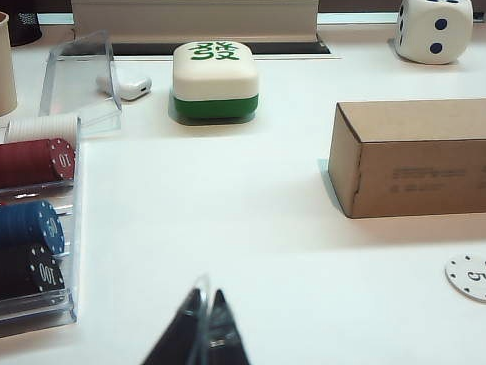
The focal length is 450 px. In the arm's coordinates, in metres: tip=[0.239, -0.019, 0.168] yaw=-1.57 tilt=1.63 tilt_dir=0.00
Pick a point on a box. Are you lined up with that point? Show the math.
Box: pixel (451, 154)
Where the gripper would land if lowered straight down: below the image
Gap right in the image ≈ 0.150 m
Gap up in the image ≈ 0.217 m
Image right, in the arm's axes = (cos(yaw), sin(yaw)) = (cos(-1.57), sin(-1.57)) = (0.001, -1.000)
Image up, in the arm's axes = (-sin(yaw), cos(yaw)) = (1.000, 0.001)
Move = gap right × image right + gap up × image up = 0.150 × (0.001, -1.000) + 0.217 × (1.000, 0.001) = (0.217, -0.150) m
Target = tip + move = (0.239, -0.019) + (0.217, -0.150) = (0.456, -0.169) m
Distance to move = √(0.217² + (-0.150)²) = 0.264 m
Lined up (within 0.02 m)? 0.264 ≥ 0.02, so no
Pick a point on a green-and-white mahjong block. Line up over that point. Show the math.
Green-and-white mahjong block: pixel (215, 78)
Where the gripper would land if lowered straight down: below the image
Gap right in the image ≈ -0.027 m
Gap up in the image ≈ 0.342 m
Image right, in the arm's axes = (cos(yaw), sin(yaw)) = (cos(-1.57), sin(-1.57)) = (0.001, -1.000)
Image up, in the arm's axes = (-sin(yaw), cos(yaw)) = (1.000, 0.001)
Move = gap right × image right + gap up × image up = -0.027 × (0.001, -1.000) + 0.342 × (1.000, 0.001) = (0.342, 0.027) m
Target = tip + move = (0.239, -0.019) + (0.342, 0.027) = (0.581, 0.008) m
Distance to move = √(0.342² + 0.027²) = 0.343 m
Lined up before the move (within 0.02 m)? 0.343 ≥ 0.02, so no
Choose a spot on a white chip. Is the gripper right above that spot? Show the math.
White chip: pixel (477, 277)
Where the gripper would land if lowered straight down: below the image
Gap right in the image ≈ 0.153 m
Gap up in the image ≈ 0.155 m
Image right, in the arm's axes = (cos(yaw), sin(yaw)) = (cos(-1.57), sin(-1.57)) = (0.001, -1.000)
Image up, in the arm's axes = (-sin(yaw), cos(yaw)) = (1.000, 0.001)
Move = gap right × image right + gap up × image up = 0.153 × (0.001, -1.000) + 0.155 × (1.000, 0.001) = (0.155, -0.153) m
Target = tip + move = (0.239, -0.019) + (0.155, -0.153) = (0.394, -0.172) m
Distance to move = √(0.155² + (-0.153)²) = 0.218 m
Lined up (within 0.02 m)? 0.218 ≥ 0.02, so no
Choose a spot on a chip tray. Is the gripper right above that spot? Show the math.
Chip tray: pixel (39, 309)
Where the gripper would land if lowered straight down: below the image
Gap right in the image ≈ -0.109 m
Gap up in the image ≈ 0.112 m
Image right, in the arm's axes = (cos(yaw), sin(yaw)) = (cos(-1.57), sin(-1.57)) = (0.001, -1.000)
Image up, in the arm's axes = (-sin(yaw), cos(yaw)) = (1.000, 0.001)
Move = gap right × image right + gap up × image up = -0.109 × (0.001, -1.000) + 0.112 × (1.000, 0.001) = (0.112, 0.109) m
Target = tip + move = (0.239, -0.019) + (0.112, 0.109) = (0.351, 0.090) m
Distance to move = √(0.112² + 0.109²) = 0.156 m
Lined up (within 0.02 m)? 0.156 ≥ 0.02, so no
